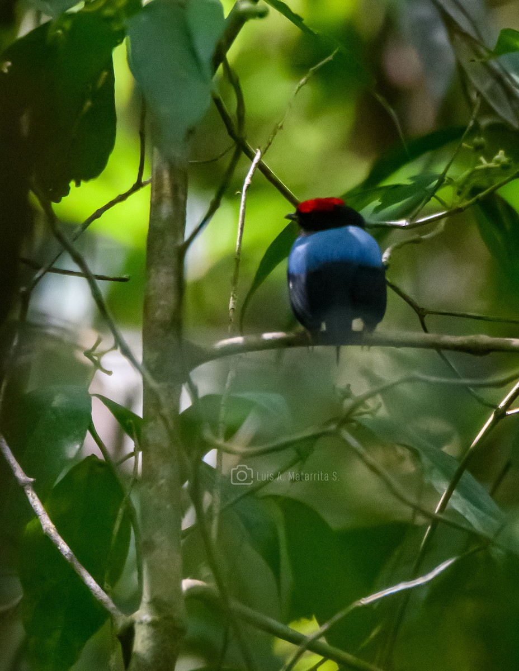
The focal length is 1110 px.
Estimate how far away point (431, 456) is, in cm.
67.1
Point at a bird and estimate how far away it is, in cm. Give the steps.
Position in the image: (335, 272)
Opposite edges: (324, 198), (344, 343)
Size in pixels = √((344 − 324)² + (343 − 198)²) = 146 px
Actual size ≈ 9.8 cm
Depth = focal length × actual size / size in pixels = 1110 × 9.8 / 146 = 74.5 cm
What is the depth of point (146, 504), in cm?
57.8
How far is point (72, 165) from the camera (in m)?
0.68
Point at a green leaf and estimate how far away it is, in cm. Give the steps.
Position in the image: (335, 569)
Opposite edges: (302, 503), (357, 647)
Size in pixels = √((357 − 302)² + (647 − 503)²) = 154 px
Actual size ≈ 9.3 cm
Depth = focal length × actual size / size in pixels = 1110 × 9.3 / 154 = 67.0 cm
